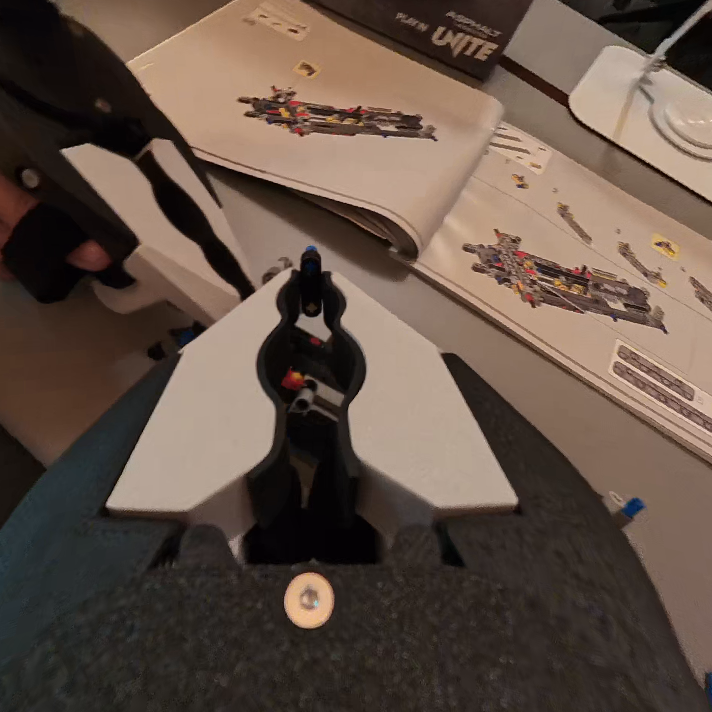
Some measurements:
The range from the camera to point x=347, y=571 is 5.5 cm.
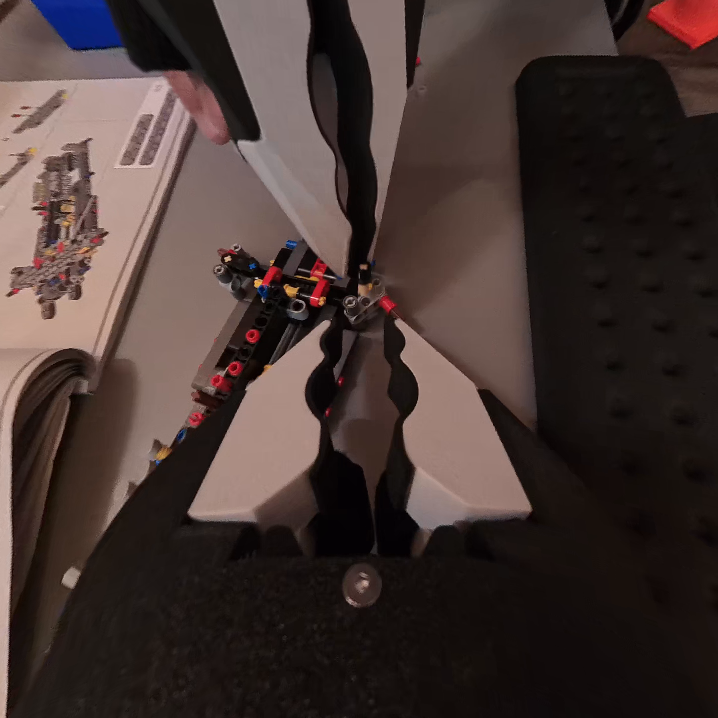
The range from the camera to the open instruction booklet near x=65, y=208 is 22.6 cm.
